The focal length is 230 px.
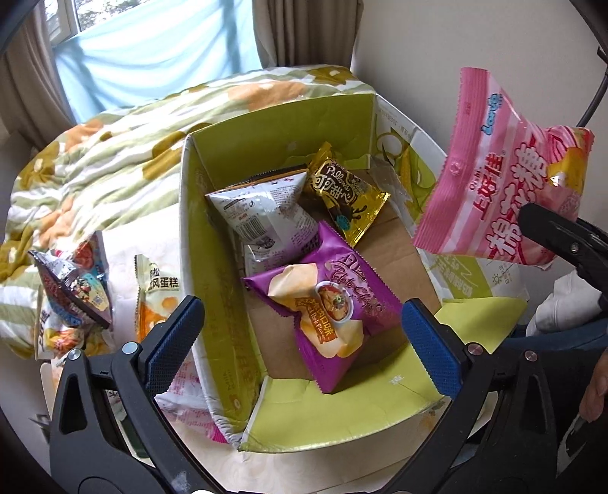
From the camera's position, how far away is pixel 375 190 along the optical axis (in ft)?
1.044

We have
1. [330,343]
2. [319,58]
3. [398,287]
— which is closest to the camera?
[330,343]

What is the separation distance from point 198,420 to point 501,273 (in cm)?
35.9

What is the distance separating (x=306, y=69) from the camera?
1.060m

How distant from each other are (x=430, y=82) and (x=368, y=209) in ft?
2.751

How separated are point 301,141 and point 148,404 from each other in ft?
1.105

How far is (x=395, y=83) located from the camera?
3.051 feet

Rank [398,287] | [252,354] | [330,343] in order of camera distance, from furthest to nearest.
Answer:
1. [398,287]
2. [252,354]
3. [330,343]

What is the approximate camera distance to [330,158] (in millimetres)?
317

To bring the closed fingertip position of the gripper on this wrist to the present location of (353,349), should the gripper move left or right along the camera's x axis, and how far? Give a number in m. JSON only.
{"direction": "right", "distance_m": 0.045}

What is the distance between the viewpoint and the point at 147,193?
63.3 cm

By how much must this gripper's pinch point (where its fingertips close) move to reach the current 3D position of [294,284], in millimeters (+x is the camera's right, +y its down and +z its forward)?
(-8, 10, 79)

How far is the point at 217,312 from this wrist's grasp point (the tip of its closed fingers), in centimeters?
10.7

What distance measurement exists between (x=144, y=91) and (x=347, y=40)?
1312mm

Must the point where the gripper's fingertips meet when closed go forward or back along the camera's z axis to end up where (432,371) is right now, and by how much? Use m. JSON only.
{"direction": "back", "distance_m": 0.057}

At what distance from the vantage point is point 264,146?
1.009 feet

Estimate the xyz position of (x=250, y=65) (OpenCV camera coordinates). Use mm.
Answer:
(-341, -1098, 1212)

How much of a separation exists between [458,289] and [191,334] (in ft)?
0.933

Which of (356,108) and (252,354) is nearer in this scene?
(252,354)

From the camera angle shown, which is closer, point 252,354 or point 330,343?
point 330,343

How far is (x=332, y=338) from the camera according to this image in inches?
7.69

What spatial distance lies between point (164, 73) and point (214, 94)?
24.19 inches

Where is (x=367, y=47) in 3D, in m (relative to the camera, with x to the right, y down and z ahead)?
(0.367, -1.069, 0.991)

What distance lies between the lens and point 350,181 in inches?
12.31

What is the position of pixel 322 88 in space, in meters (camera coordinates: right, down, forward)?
(0.081, -0.639, 0.885)

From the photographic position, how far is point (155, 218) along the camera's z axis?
1.191ft

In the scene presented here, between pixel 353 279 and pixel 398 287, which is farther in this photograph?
pixel 398 287
